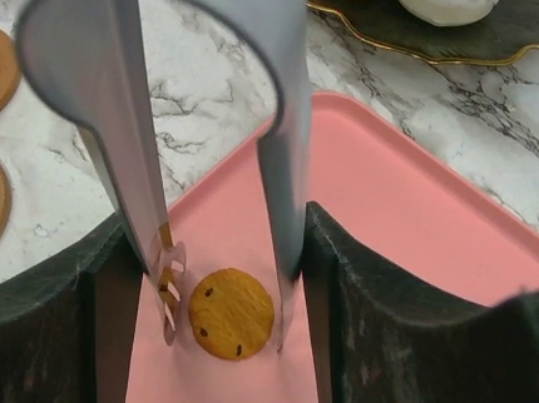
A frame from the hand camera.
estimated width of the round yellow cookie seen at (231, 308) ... 4 centimeters.
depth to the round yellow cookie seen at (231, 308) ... 23 centimeters.
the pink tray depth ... 28 centimeters.
